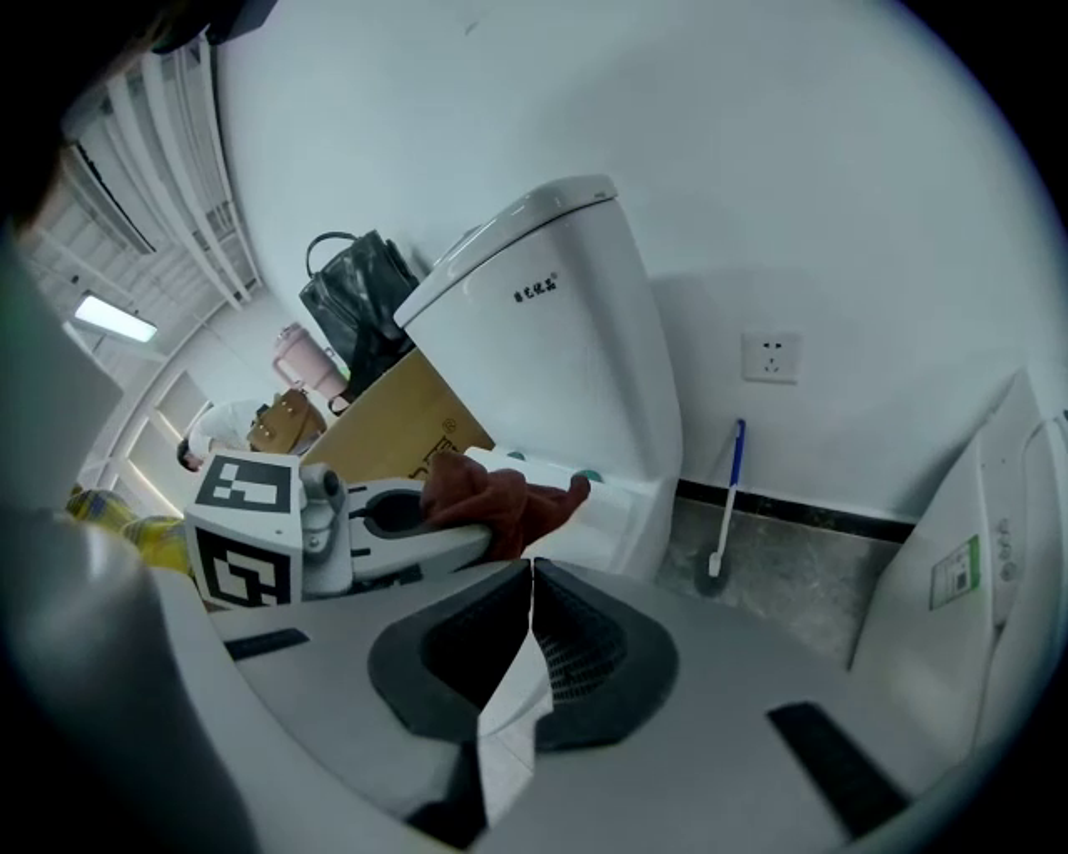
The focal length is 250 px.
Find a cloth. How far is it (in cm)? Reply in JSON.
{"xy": [493, 502], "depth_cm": 16.8}
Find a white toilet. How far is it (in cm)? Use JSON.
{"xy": [568, 336], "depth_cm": 20.8}
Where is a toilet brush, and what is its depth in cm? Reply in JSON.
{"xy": [740, 454], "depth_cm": 38.4}
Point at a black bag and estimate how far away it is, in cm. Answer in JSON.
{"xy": [359, 276], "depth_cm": 42.0}
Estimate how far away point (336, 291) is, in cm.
40.9
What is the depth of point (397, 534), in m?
0.145
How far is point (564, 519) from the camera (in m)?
0.190
